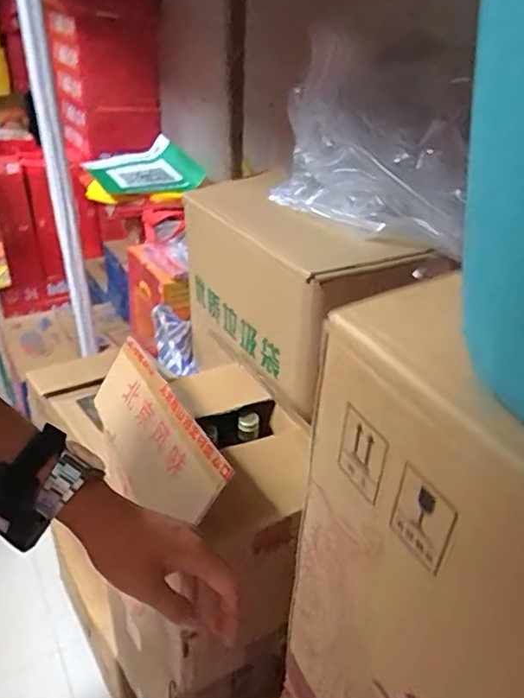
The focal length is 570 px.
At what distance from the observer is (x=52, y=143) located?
1.16m

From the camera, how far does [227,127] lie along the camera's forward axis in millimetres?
1359

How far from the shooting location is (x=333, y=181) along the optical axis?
0.83m

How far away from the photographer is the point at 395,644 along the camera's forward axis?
0.891ft

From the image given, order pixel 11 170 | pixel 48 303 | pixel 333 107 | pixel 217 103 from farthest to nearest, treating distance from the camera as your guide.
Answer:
pixel 48 303 > pixel 11 170 > pixel 217 103 > pixel 333 107

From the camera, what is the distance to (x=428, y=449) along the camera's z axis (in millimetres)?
211

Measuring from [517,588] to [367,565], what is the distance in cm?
9.7

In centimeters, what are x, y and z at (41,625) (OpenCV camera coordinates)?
(-53.8, 67.1, 140.8)

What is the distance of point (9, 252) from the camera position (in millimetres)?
1917

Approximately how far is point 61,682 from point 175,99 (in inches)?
65.18

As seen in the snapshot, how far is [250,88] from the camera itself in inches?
48.07

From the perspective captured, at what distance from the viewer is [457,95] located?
0.60 m

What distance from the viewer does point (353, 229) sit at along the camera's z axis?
0.76m

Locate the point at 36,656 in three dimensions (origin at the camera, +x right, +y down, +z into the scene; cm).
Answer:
(-53.0, 72.4, 136.3)

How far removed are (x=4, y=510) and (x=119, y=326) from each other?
1.35m

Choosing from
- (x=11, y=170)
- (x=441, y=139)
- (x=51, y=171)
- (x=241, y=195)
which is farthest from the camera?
(x=11, y=170)

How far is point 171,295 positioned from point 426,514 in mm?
1053

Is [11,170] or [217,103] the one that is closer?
[217,103]

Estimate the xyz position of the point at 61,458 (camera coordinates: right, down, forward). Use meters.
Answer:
(-0.156, 0.085, 0.448)

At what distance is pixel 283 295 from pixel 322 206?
186mm

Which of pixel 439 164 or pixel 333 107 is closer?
pixel 439 164

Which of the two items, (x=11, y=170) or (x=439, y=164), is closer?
(x=439, y=164)

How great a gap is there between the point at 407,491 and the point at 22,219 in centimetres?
191.4
